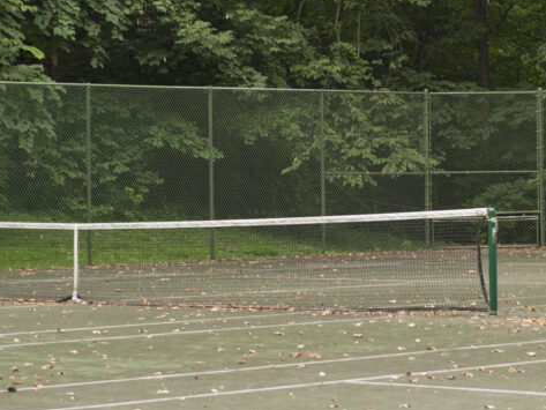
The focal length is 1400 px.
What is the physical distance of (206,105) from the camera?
22094 mm

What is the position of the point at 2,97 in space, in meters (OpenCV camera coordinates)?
(-3.83, -1.54, 20.36)

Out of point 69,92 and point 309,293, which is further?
point 69,92

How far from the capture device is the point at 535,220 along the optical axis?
24.0 metres

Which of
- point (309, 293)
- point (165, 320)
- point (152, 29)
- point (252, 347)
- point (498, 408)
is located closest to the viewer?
point (498, 408)

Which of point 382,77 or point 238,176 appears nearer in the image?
point 238,176

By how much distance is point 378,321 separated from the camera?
43.8ft

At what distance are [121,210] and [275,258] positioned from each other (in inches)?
103

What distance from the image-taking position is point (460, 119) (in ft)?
80.4

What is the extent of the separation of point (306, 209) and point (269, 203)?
0.74 meters

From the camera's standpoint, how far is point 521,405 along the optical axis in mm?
8549

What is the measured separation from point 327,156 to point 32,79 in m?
4.92

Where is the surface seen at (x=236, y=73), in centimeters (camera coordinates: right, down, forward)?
(-69, -246, 2627)

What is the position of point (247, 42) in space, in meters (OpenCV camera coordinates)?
(-0.49, -3.12, 26.83)

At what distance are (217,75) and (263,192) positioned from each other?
16.4ft

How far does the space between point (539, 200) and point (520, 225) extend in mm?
627

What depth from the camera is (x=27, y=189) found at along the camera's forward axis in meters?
20.5

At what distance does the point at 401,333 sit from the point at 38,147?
9549 millimetres

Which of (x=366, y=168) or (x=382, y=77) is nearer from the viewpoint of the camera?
(x=366, y=168)

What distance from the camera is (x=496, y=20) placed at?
111 ft

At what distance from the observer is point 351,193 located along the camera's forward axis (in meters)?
23.6

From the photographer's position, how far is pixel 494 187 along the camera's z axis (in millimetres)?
24257

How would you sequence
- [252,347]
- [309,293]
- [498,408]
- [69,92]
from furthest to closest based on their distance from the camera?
[69,92] > [309,293] > [252,347] > [498,408]
